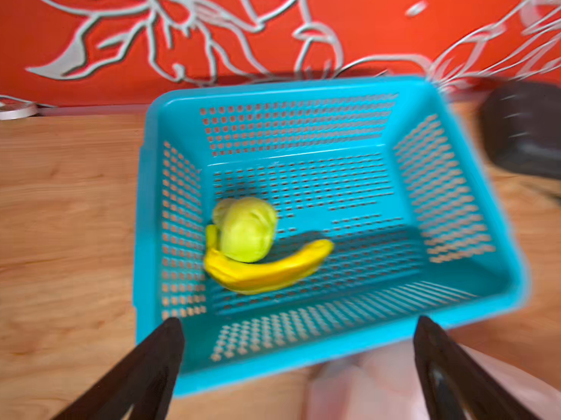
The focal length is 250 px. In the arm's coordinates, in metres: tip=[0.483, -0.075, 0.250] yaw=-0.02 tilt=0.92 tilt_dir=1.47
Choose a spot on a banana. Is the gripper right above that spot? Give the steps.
Banana: at (270, 271)
Where the gripper would land: (275, 322)
Error right in the picture ~ -0.007 m
Error up in the picture ~ 0.048 m
Picture right, in the arm's axes = (cos(yaw), sin(yaw)) = (cos(-0.02), sin(-0.02)) = (1.000, -0.020)
Picture up, in the arm's axes = (-sin(yaw), cos(yaw)) = (0.020, 1.000)
Move = error right * picture right + error up * picture up = -0.007 * (1.000, -0.020) + 0.048 * (0.020, 1.000) = (-0.006, 0.048) m
Target = tip + move = (0.483, -0.075) + (-0.006, 0.048) = (0.477, -0.027) m
Length of the move = sqrt((-0.006)**2 + 0.048**2) = 0.048 m
Lined up (within 0.02 m)? 0.048 >= 0.02, so no
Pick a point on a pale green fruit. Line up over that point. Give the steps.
Pale green fruit: at (246, 230)
Where the gripper would land: (275, 322)
Error right in the picture ~ -0.034 m
Error up in the picture ~ 0.083 m
Picture right, in the arm's axes = (cos(yaw), sin(yaw)) = (cos(-0.02), sin(-0.02)) = (1.000, -0.020)
Picture up, in the arm's axes = (-sin(yaw), cos(yaw)) = (0.020, 1.000)
Move = error right * picture right + error up * picture up = -0.034 * (1.000, -0.020) + 0.083 * (0.020, 1.000) = (-0.032, 0.084) m
Target = tip + move = (0.483, -0.075) + (-0.032, 0.084) = (0.451, 0.009) m
Length of the move = sqrt((-0.032)**2 + 0.084**2) = 0.090 m
Lined up already (within 0.02 m)? 0.090 >= 0.02, so no
